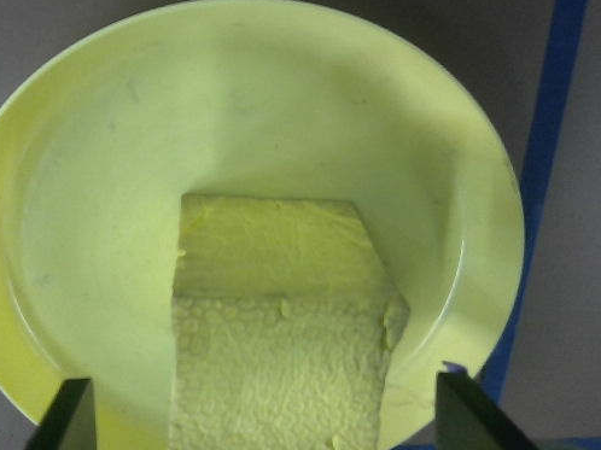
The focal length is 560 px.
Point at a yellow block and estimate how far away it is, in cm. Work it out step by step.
Location: (278, 373)
Endpoints: (173, 331), (400, 337)
Size in pixels = √((400 − 173)² + (337 − 331)²) = 227 px
Physical size ≈ 5.6 cm
Depth = focal length × physical size ÷ size in pixels = 560 × 5.6 ÷ 227 = 13.8 cm
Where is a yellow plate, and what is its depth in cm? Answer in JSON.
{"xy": [132, 157], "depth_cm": 18.2}
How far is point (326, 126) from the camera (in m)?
0.18
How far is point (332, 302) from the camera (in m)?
0.14
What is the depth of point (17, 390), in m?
0.20
